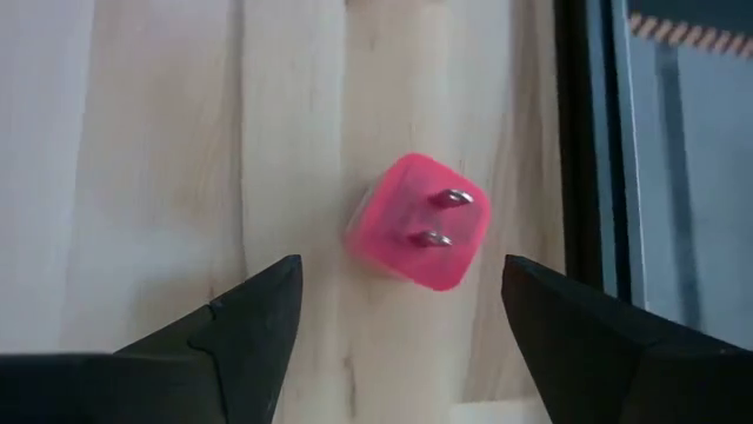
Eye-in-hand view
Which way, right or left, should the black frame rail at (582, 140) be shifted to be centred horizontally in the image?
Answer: left
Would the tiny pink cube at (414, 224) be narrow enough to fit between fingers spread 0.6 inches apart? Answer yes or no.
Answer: No.
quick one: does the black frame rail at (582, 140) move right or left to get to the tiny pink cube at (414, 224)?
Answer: left
